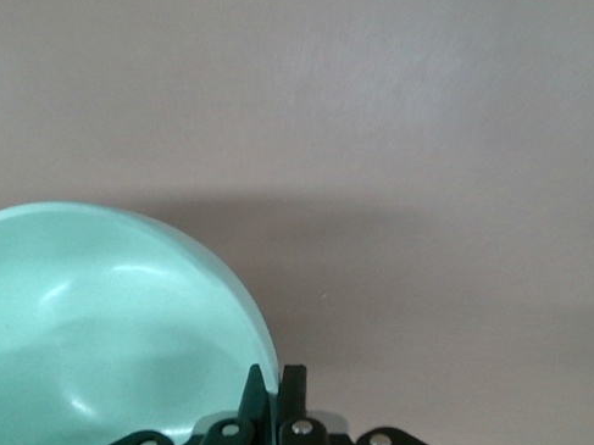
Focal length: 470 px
* **distance from camera to the green bowl @ (75, 338):** 0.182 m
* **distance from the spot at (422, 159) to the green bowl @ (75, 338):** 0.191 m
* **depth to the spot at (190, 346):** 0.185 m
* **the spot at (522, 183) depth (from camera):** 0.260 m
* **viewer distance to the spot at (129, 6):** 0.253 m
